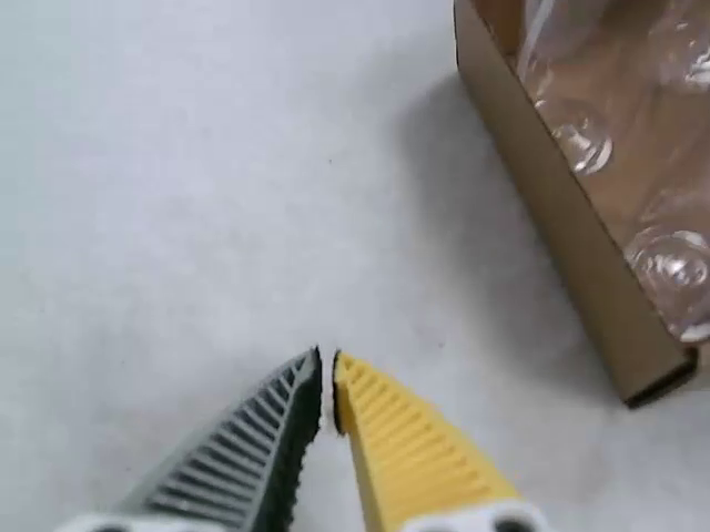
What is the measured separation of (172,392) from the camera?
0.593 feet

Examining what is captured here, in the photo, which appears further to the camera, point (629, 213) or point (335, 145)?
point (335, 145)

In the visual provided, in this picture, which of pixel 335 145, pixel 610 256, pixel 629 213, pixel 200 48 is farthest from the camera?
pixel 200 48

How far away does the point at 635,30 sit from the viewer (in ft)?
0.657

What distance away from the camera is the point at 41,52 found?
0.281 m

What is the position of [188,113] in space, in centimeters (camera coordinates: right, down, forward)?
(-7.9, -7.3, 23.9)

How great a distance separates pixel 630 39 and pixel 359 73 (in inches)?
4.40

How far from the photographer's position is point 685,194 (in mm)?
175

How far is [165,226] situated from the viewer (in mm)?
213

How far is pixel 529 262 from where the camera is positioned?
0.581 feet

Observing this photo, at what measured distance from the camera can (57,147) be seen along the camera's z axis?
24.5cm

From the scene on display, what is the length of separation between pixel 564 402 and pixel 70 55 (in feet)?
0.971

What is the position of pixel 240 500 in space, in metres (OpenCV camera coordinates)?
(-0.018, 0.037, 0.079)

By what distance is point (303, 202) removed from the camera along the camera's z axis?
0.673ft

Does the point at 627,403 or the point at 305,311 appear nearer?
the point at 627,403

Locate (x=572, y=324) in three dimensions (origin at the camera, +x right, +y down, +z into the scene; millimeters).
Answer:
(72, 19, 166)

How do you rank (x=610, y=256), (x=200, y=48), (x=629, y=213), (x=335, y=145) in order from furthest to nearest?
(x=200, y=48) > (x=335, y=145) > (x=629, y=213) > (x=610, y=256)

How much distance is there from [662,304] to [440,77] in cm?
12.7

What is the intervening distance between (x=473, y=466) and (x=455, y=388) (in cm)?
7.7

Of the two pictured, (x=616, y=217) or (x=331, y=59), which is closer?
(x=616, y=217)

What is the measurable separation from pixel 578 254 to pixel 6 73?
1.018 feet

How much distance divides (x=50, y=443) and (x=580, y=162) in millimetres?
220

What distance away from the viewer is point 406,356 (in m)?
0.171
